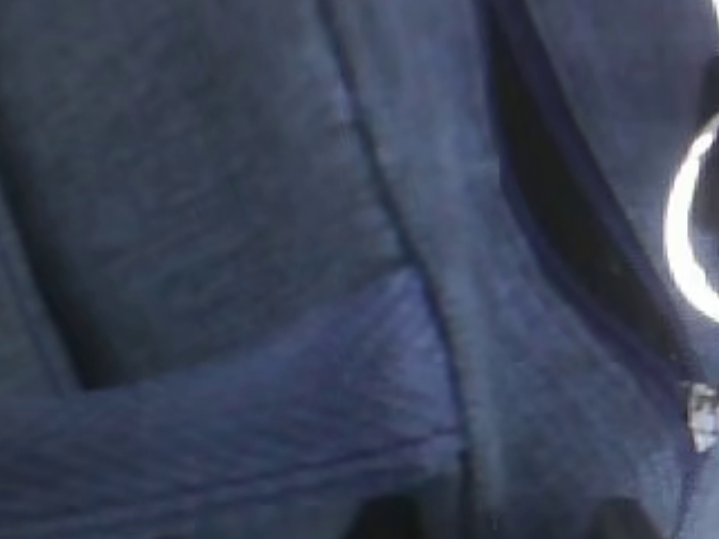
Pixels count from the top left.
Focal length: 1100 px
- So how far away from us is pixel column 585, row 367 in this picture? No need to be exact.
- 5 inches.
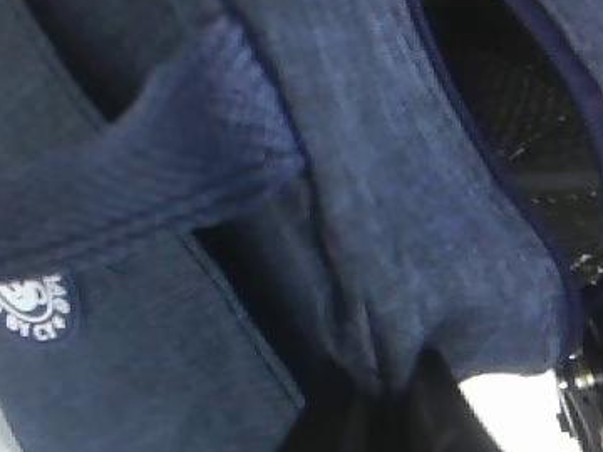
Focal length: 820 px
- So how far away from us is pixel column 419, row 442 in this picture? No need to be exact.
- 4 inches.
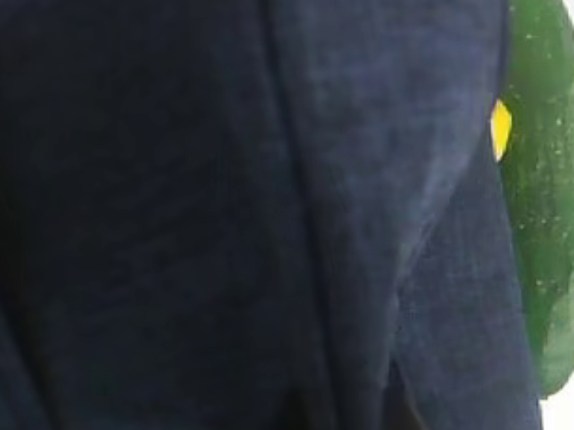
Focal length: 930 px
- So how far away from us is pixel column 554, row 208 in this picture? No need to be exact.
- 14 inches.
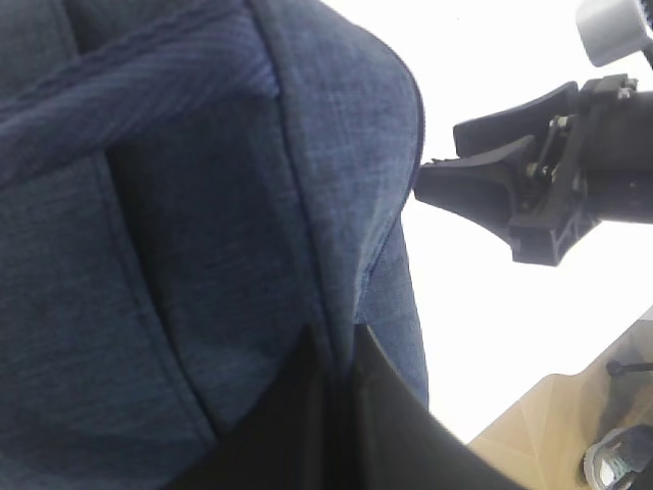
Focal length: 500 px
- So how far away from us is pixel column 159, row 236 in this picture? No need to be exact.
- 4 inches.
